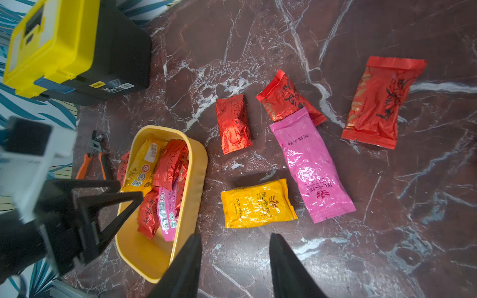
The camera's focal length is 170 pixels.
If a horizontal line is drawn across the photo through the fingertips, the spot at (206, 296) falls below it.
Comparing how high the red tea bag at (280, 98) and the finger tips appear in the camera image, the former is higher.
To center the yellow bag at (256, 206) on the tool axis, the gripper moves 1.2 inches right and 3.8 inches down.
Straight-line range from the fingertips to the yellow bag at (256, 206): 6.2 inches.
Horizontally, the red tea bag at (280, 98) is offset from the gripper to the right.
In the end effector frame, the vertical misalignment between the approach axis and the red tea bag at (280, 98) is 1.4 inches up.
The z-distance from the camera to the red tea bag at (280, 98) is 9.8 inches.
